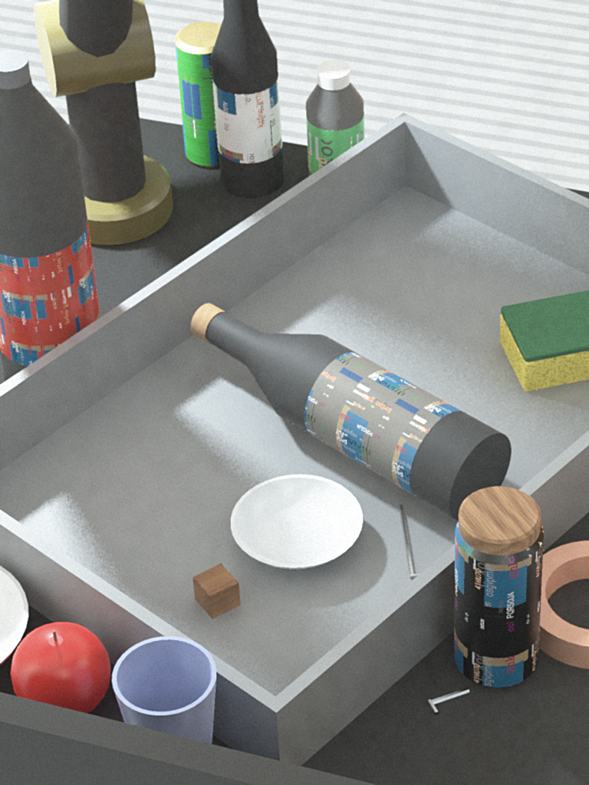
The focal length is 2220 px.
Looking at this photo, what's the depth of the jar at (498, 586)?
a) 1.5 m
b) 13.8 m
c) 6.6 m
d) 3.2 m
a
In this picture, how far from the camera is the hex key at (406, 543)?
a) 1.1 m
b) 3.9 m
c) 1.7 m
d) 2.6 m
c
How much distance separates the camera from the bottle at (366, 411)?
a) 1.7 m
b) 1.0 m
a
the depth at the cup at (167, 687)?
a) 0.8 m
b) 0.4 m
c) 1.6 m
d) 0.2 m
c
Which is farther from the spot the photo was taken from, the surface at (291, 137) or the surface at (274, 685)?
a) the surface at (274, 685)
b) the surface at (291, 137)
b
Please report the distance between the lens and the surface at (149, 424).
a) 1.8 m
b) 1.0 m
c) 0.6 m
d) 3.2 m
a
What distance is the surface at (169, 184) from the camera at?
a) 2.9 m
b) 1.4 m
c) 2.0 m
d) 1.0 m
c
